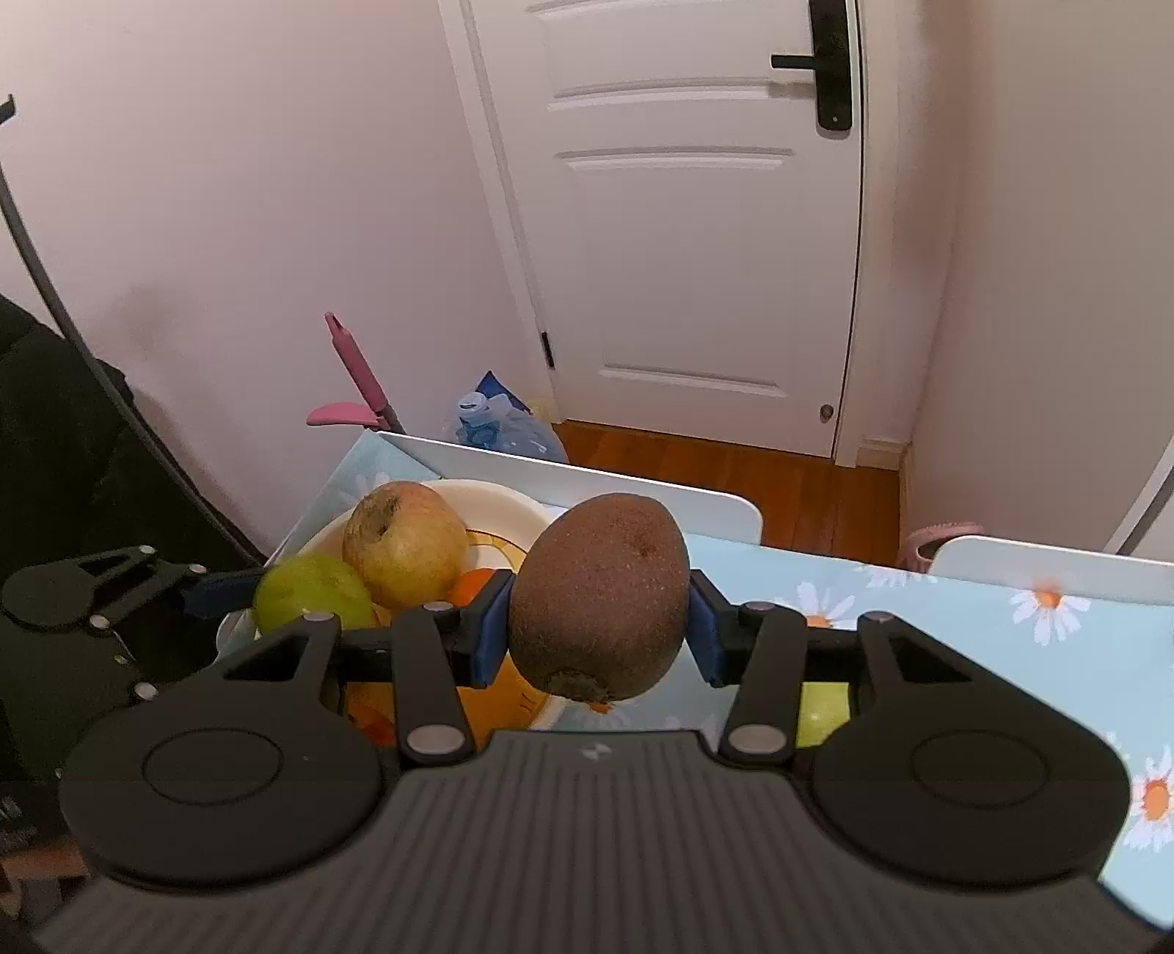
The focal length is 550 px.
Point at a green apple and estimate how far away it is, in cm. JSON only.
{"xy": [307, 581], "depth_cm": 19.3}
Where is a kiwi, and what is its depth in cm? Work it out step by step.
Pixel: (601, 588)
Opposite edges: (512, 590), (687, 604)
Apparent size = √((687 − 512)² + (604 − 590)²) = 176 px
Real size ≈ 4.0 cm
Distance from the camera = focal length × real size ÷ apparent size = 550 × 4.0 ÷ 176 = 12.5 cm
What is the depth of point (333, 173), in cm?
75.6
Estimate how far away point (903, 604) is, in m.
0.26
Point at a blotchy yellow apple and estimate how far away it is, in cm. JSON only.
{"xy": [405, 541], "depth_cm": 26.3}
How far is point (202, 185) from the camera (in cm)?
54.2
